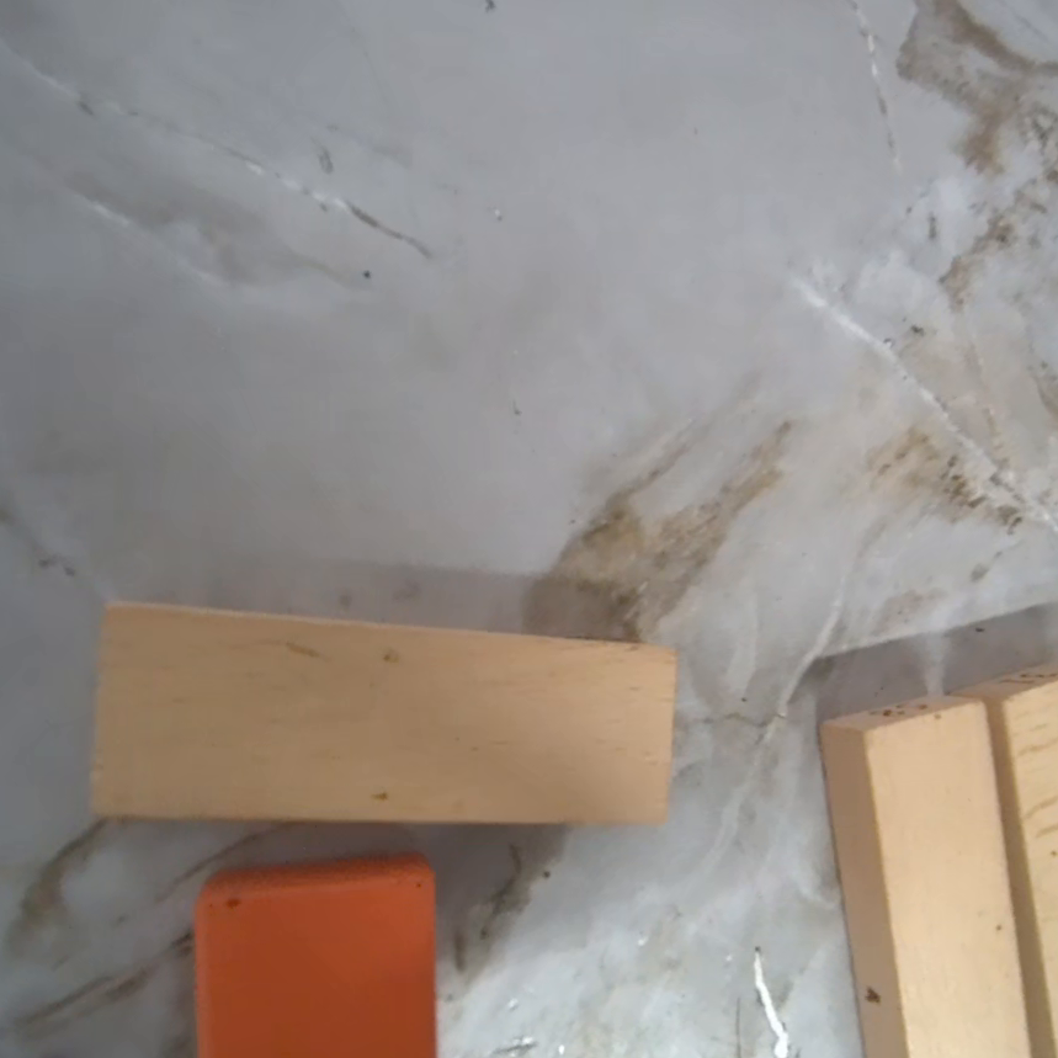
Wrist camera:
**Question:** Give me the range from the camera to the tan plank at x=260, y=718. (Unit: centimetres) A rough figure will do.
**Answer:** It's roughly 11 centimetres from the lens.

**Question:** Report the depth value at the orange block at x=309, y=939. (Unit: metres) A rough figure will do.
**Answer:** 0.11 metres or so.

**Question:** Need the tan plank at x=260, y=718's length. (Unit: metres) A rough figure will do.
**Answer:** Maybe 0.07 metres.

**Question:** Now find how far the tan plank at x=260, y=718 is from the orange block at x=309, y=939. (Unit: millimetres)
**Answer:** Straight line: 27 millimetres.

